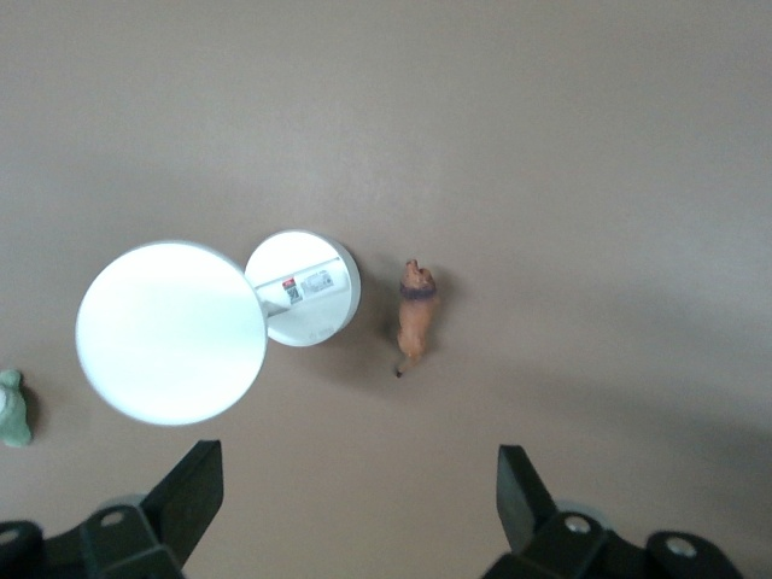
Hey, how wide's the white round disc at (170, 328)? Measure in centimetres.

11.9 cm.

